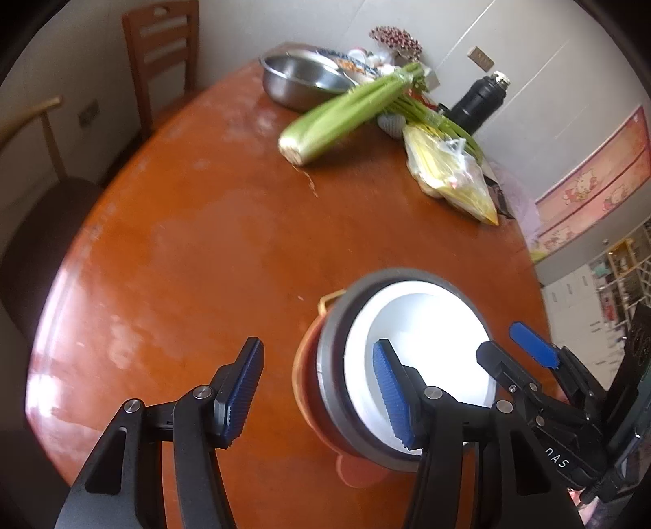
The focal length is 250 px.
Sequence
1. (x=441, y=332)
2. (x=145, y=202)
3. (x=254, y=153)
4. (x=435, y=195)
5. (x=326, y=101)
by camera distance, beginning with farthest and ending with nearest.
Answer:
(x=435, y=195) → (x=326, y=101) → (x=254, y=153) → (x=145, y=202) → (x=441, y=332)

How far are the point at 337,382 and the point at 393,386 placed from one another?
46mm

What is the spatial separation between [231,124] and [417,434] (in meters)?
0.363

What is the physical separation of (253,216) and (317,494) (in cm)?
25.1

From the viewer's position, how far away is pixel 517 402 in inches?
4.02

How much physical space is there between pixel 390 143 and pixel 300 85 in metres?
0.205

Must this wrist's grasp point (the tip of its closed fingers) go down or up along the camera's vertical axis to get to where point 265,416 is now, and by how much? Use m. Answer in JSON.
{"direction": "down", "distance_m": 0.065}

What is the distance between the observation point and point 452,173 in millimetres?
320

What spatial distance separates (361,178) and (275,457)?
328 millimetres

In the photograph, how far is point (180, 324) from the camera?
163 millimetres

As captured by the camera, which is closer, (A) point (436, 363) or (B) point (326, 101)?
(A) point (436, 363)

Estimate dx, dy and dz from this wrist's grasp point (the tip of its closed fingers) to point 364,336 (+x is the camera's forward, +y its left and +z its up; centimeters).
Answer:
(0.2, -2.4, 0.3)

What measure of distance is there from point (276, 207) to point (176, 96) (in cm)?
109.0

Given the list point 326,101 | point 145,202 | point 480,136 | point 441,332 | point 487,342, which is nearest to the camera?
point 487,342

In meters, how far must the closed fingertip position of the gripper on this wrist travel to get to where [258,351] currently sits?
0.036

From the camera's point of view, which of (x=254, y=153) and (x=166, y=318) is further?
(x=254, y=153)

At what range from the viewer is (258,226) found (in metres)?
0.226

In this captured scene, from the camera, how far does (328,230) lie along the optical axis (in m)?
0.255

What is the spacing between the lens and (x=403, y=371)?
0.089 m

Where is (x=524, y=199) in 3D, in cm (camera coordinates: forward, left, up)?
(101.9, -114.6, 44.2)

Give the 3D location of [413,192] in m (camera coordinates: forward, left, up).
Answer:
(0.359, -0.144, 0.134)

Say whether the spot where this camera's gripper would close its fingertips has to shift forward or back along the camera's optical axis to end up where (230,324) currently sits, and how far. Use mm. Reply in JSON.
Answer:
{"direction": "forward", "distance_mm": 49}

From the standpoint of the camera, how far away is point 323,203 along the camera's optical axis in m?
0.270

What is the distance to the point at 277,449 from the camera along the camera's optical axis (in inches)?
5.94

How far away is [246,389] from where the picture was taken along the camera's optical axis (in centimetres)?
8.8

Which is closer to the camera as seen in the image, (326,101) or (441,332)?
(441,332)

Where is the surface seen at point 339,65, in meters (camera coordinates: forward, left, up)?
(0.402, -0.040, 0.464)
